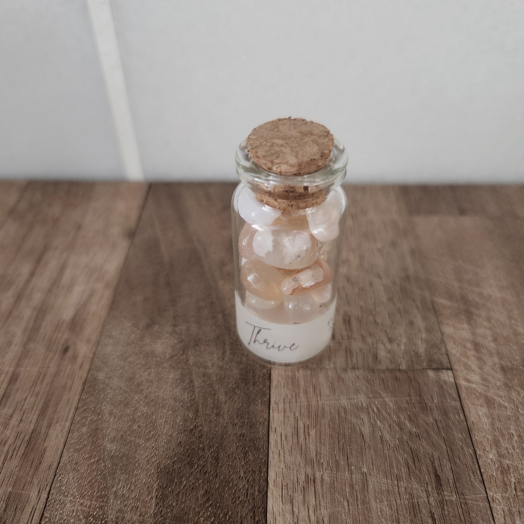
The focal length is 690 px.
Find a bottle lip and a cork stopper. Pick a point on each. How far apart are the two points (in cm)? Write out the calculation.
Bottle lip: pixel (295, 180), depth ≈ 17.4 cm
Cork stopper: pixel (291, 160), depth ≈ 17.2 cm
Gap across the image ≈ 0.5 cm
Depth gap = 17.4 − 17.2 = 0.2 cm
Total distance = √(gap across the image² + depth gap²) = √(0.5² + 0.2²) = 0.5 cm
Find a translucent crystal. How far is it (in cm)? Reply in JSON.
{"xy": [285, 247], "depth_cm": 18.5}
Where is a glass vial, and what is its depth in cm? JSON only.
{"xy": [288, 238], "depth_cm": 18.5}
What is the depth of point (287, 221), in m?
0.188
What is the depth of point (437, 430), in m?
0.195
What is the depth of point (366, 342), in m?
0.219
